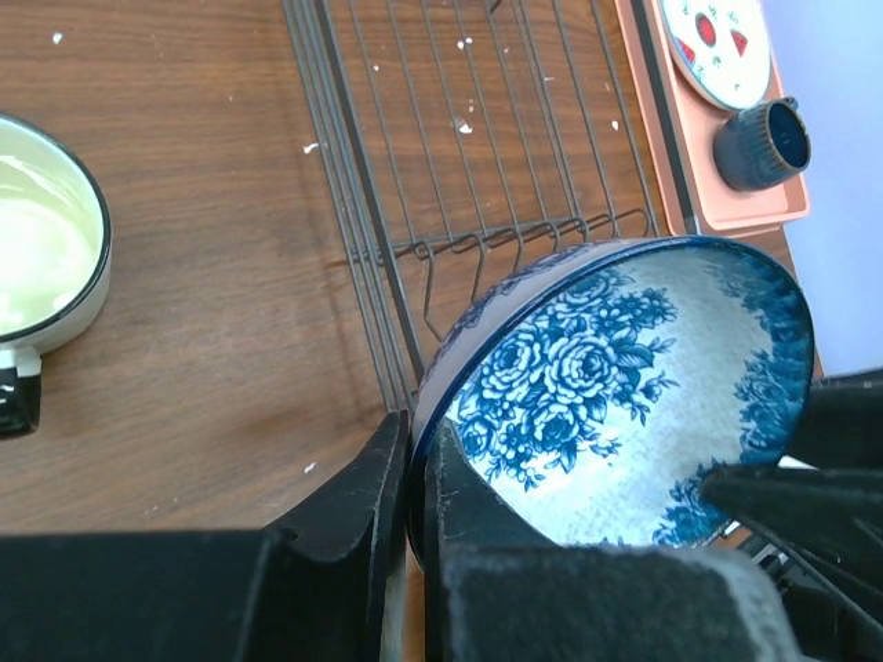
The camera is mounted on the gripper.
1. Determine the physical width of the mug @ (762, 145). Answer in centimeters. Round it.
around 9 centimeters
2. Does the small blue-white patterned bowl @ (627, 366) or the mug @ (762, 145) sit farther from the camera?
the mug
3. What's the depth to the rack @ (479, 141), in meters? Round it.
around 0.43 meters
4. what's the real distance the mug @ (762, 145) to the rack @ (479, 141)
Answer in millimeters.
around 305 millimeters
